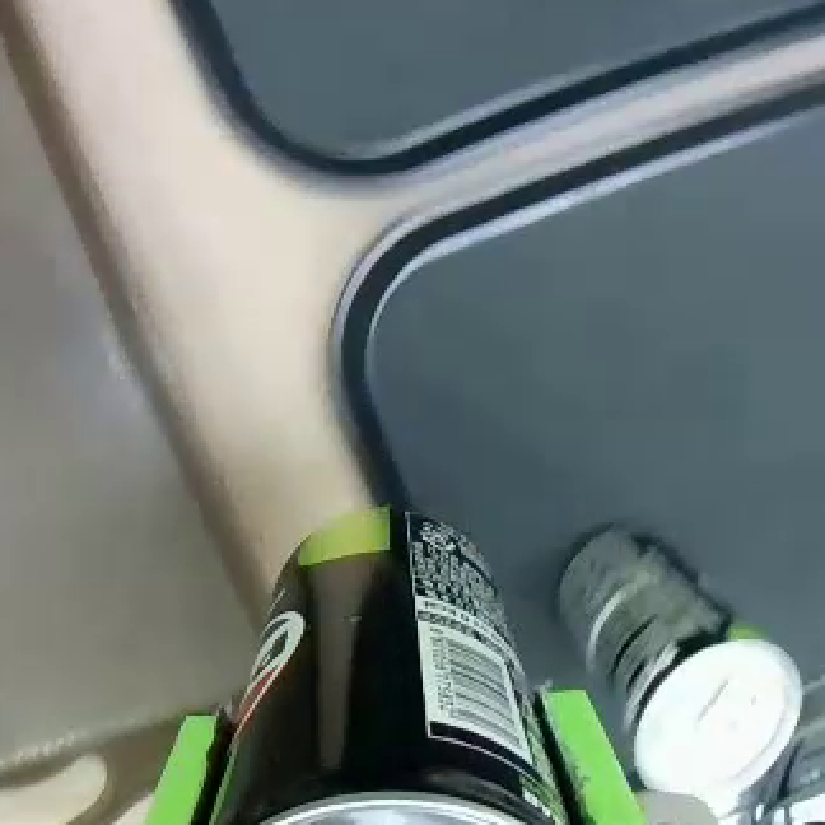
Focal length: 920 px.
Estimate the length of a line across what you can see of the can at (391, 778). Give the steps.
True size ≈ 4.4 cm
Edges: (219, 785), (554, 772)
Size in the image = √((554 − 219)² + (785 − 772)²) = 335 px
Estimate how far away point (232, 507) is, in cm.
35.2
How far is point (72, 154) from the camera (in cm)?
31.2
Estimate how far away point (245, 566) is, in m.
0.359
